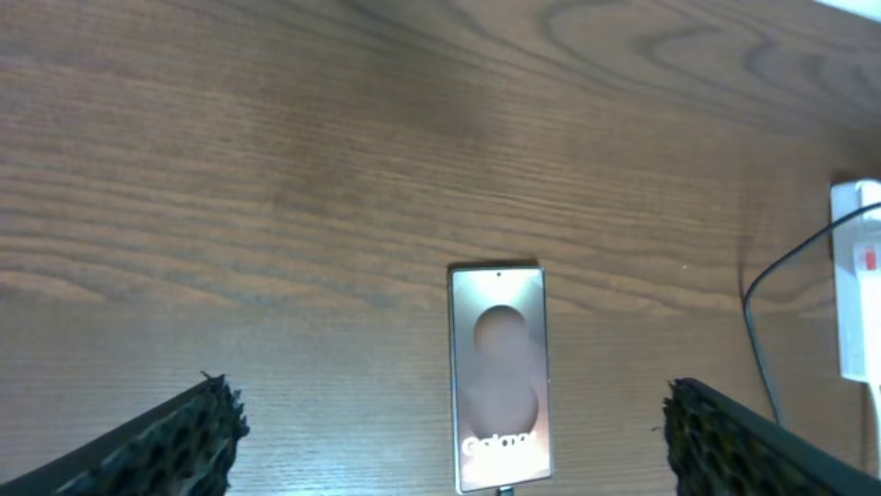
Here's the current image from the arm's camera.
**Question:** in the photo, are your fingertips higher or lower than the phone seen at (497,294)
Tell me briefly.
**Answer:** In the photo, the fingertips appear lower than the phone seen at (497,294).

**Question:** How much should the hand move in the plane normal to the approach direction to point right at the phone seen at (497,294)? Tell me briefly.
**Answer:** It's 40 millimetres right and 106 millimetres down.

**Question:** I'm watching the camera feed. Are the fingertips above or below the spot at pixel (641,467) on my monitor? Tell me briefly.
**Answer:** In the image, the fingertips are above the spot at pixel (641,467).

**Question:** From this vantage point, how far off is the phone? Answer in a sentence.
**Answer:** In this image, the depth of the phone is roughly 335 millimetres.

